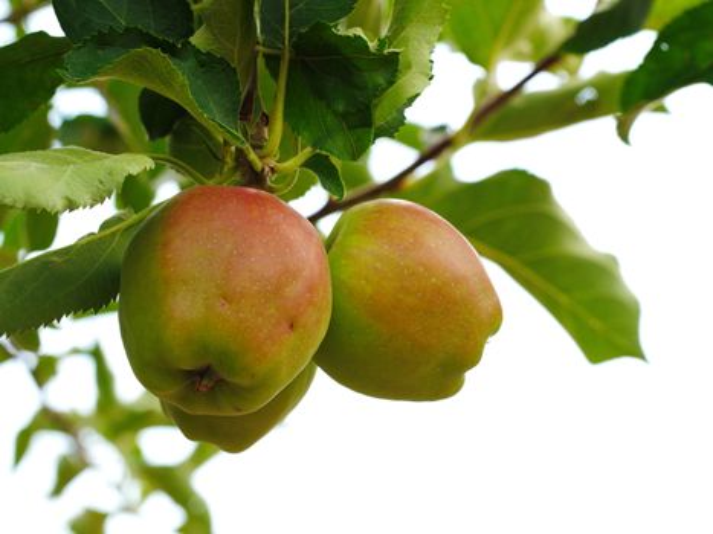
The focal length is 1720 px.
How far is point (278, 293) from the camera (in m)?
0.48
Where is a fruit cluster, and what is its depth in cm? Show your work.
Pixel: (296, 308)
Endpoints: (119, 315), (495, 299)
Span in pixels = √((495 − 119)² + (315 − 299)²) = 376 px
Actual span ≈ 10.8 cm
Depth = focal length × actual span ÷ span in pixels = 1720 × 10.8 ÷ 376 = 49.4 cm
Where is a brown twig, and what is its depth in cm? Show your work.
Pixel: (438, 145)
Endpoints: (313, 221), (561, 57)
Span in pixels = √((561 − 313)² + (221 − 57)²) = 297 px
Actual span ≈ 12.2 cm
Depth = focal length × actual span ÷ span in pixels = 1720 × 12.2 ÷ 297 = 70.7 cm
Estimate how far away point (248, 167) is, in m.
0.53
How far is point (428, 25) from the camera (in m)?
0.53
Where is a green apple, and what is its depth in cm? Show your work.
Pixel: (223, 299)
Endpoints: (187, 409), (260, 193)
Span in pixels = √((260 − 187)² + (409 − 193)²) = 228 px
Actual span ≈ 6.4 cm
Depth = focal length × actual span ÷ span in pixels = 1720 × 6.4 ÷ 228 = 48.3 cm
